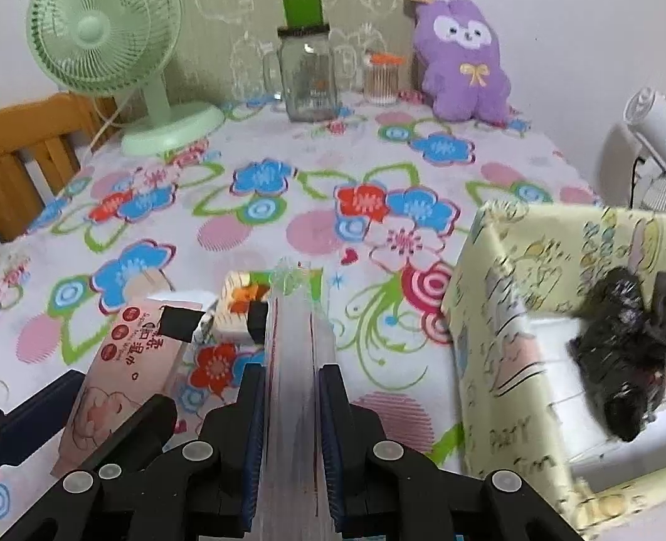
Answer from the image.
- Taking depth into account, what's the distance between the surface at (503, 286) and the surface at (365, 425)?
- 9.2cm
- Taking depth into account, what's the distance between the surface at (28, 105) and the surface at (567, 283)?
- 89.5cm
- Taking depth into account, what's the distance between the surface at (342, 156) and the surface at (231, 109)?
- 28.1cm
- Is the surface at (342, 156) set back farther from the camera than the surface at (28, 105)?
- no
- Depth reading at the surface at (567, 283)?
- 21.2cm
